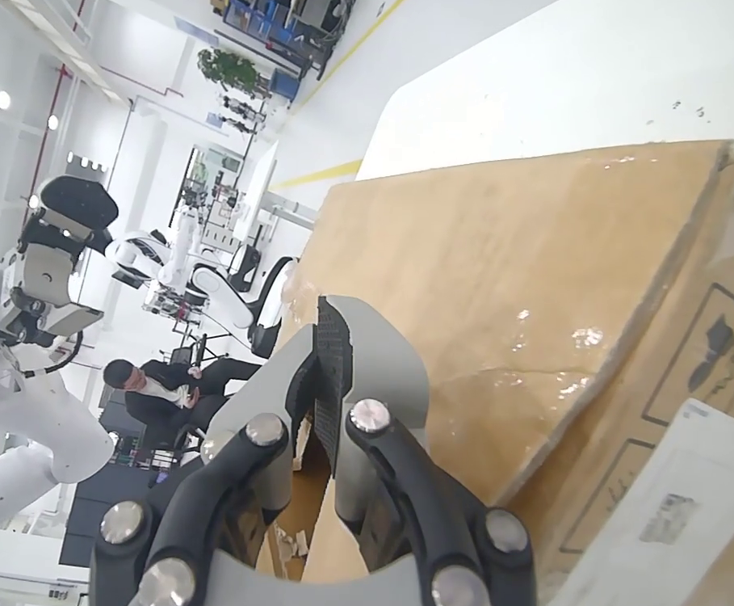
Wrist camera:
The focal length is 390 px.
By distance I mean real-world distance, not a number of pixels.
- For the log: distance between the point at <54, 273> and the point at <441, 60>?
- That's roughly 2.22m.
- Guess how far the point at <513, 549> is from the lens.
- Estimated at 0.07m.
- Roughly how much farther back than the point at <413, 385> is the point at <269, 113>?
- Approximately 6.33m.
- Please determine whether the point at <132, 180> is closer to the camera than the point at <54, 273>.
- no
